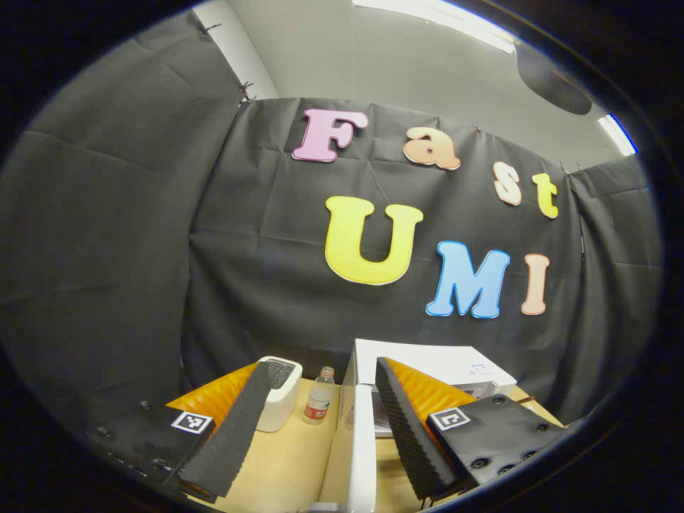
Relative to the camera, the white toaster seen at (279,392) sits at a depth of 44 centimetres.
From the lens, pixel (224,321) is about 75 centimetres away.
Measured from the camera, the farther of pixel (180,359) and the small bottle seen at (318,402) is pixel (180,359).
The camera's distance to pixel (325,216) comes out to 82 centimetres.
Weighing pixel (242,110) against pixel (160,308) for camera distance, the nearer is pixel (160,308).
